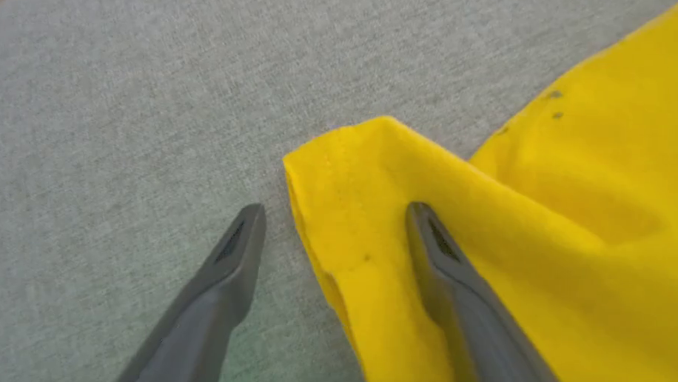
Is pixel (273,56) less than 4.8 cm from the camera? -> no
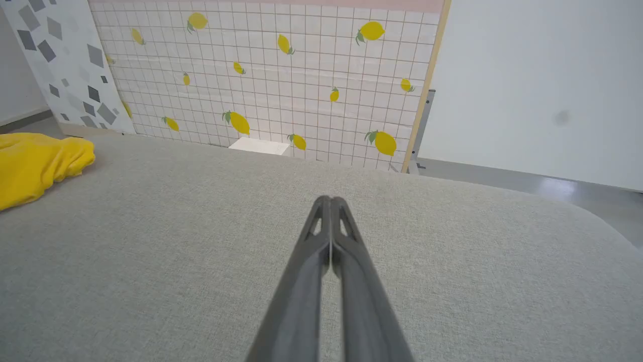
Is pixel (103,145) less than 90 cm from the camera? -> yes
